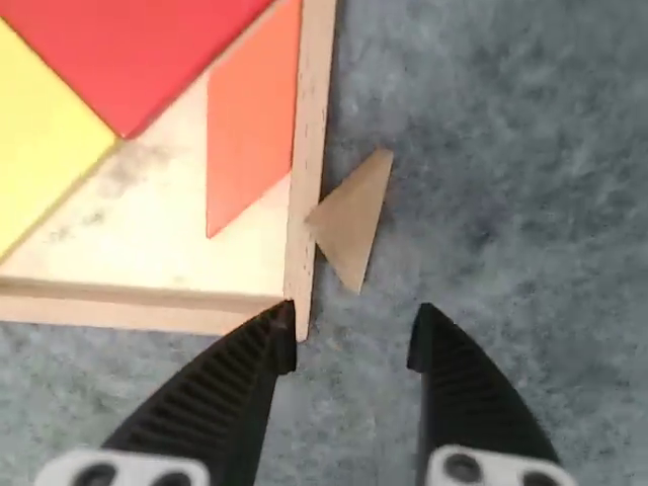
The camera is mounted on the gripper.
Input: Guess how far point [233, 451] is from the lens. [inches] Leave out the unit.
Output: 3.2
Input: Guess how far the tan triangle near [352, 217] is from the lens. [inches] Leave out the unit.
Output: 5.6
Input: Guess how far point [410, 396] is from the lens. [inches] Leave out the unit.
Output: 6.7
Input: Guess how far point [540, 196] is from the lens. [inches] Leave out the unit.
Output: 5.9
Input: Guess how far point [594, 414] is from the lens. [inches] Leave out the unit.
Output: 6.9
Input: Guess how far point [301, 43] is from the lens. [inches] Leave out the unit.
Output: 5.0
